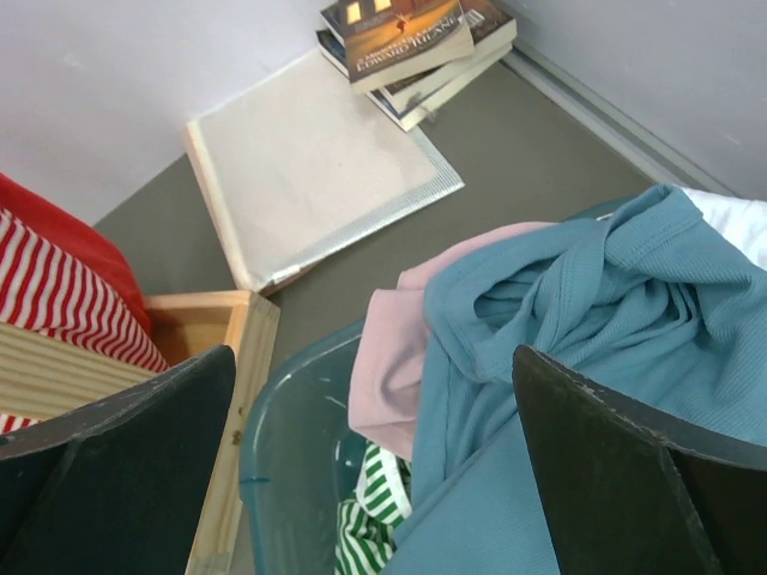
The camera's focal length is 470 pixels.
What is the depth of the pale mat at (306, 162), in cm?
52.4
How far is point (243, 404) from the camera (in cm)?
41.4
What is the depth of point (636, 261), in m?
0.227
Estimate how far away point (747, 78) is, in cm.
29.3
